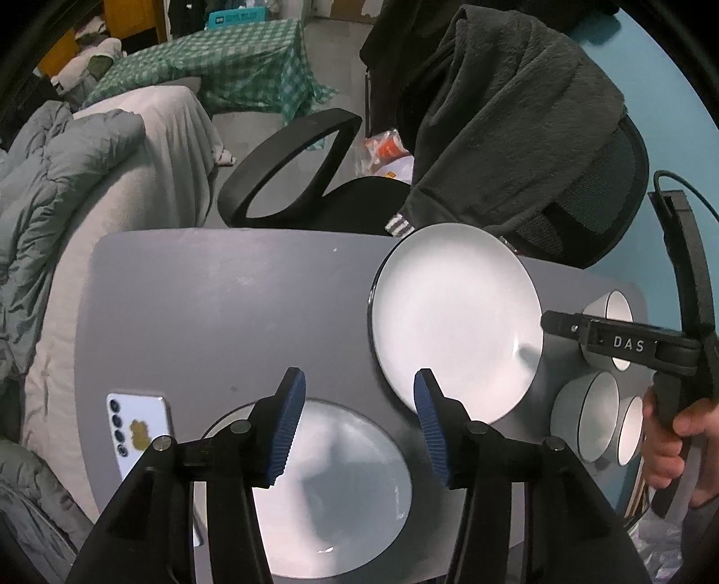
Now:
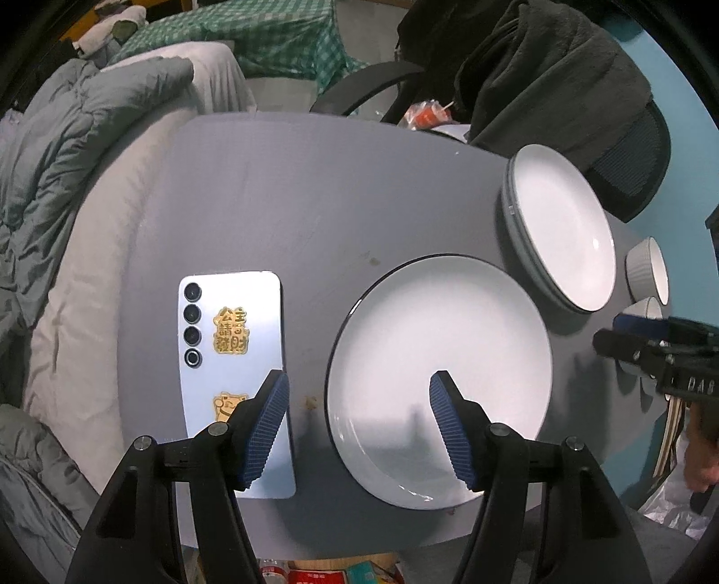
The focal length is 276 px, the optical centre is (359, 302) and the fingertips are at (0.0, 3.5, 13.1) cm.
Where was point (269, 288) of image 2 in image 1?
[160, 409]
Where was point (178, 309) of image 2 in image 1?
[108, 416]
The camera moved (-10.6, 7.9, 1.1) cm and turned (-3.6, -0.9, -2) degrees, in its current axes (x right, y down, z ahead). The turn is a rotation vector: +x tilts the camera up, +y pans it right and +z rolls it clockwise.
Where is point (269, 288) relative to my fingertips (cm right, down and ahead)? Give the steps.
Same point in image 1: (160, 409)
Lens distortion: too large to triangulate
Estimated depth ≈ 16.4 cm
Right of the camera ≈ -5.5 cm
Down from the camera ≈ -0.9 cm
Offset = (right, down, depth) - fingertips = (-5.5, -0.9, 16.4) - (0.0, 3.5, 13.1) = (-5.5, -4.4, 3.3) cm
If I closed now, would that point be between the fingertips? no
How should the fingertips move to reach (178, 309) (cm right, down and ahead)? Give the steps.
Same point in image 1: (108, 416)
Lens distortion: too large to triangulate
Estimated depth ≈ 15.2 cm
Right of the camera ≈ -11.8 cm
Down from the camera ≈ 0.4 cm
Offset = (right, down, depth) - fingertips = (-11.8, 0.4, 15.2) - (0.0, 3.5, 13.1) = (-11.8, -3.1, 2.1) cm
If I closed now, would that point be between the fingertips? no
